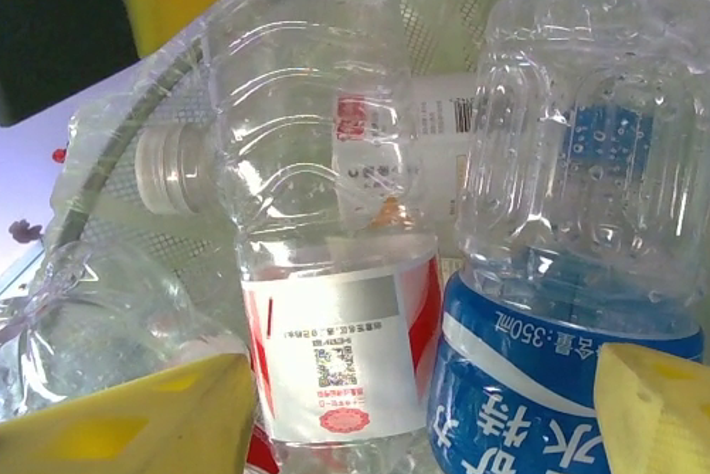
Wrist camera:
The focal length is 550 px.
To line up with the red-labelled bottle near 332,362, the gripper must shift left.
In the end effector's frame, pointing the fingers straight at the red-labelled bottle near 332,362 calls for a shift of 2.6 cm to the left and 5.1 cm down.
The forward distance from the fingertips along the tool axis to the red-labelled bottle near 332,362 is 5.4 cm.
